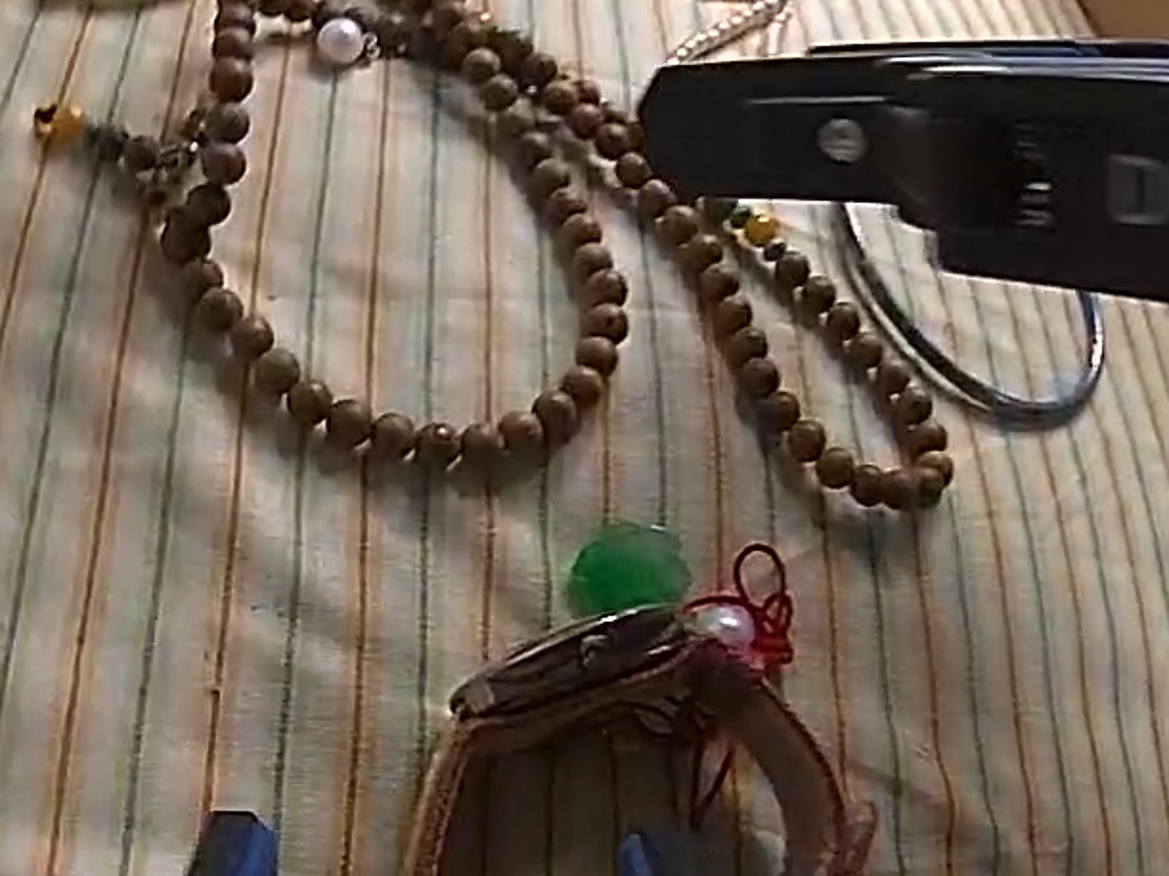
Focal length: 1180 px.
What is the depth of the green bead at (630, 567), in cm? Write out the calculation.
Real size: about 1.8 cm
Endpoints: (567, 573), (687, 562)
Size in the image = sqrt((687 - 567)^2 + (573 - 562)^2) = 121 px
Depth = focal length * real size / size in the image = 1180 * 1.8 / 121 = 17.6 cm
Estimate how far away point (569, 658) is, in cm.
14.3
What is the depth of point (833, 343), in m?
0.202
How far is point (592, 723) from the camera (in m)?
0.157
